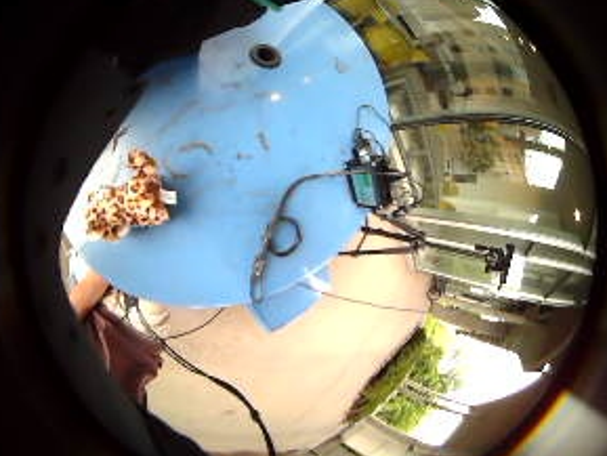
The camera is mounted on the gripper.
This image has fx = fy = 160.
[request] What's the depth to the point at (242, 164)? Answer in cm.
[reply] Approximately 25.8 centimetres
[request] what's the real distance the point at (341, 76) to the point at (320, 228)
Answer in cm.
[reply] Approximately 43.2 centimetres
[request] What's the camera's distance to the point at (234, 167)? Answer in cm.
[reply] Approximately 25.2 centimetres
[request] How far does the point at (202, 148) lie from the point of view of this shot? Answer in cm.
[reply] Approximately 21.7 centimetres
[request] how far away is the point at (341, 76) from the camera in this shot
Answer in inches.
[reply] Approximately 12.4 inches
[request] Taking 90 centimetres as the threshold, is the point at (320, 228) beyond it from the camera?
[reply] No
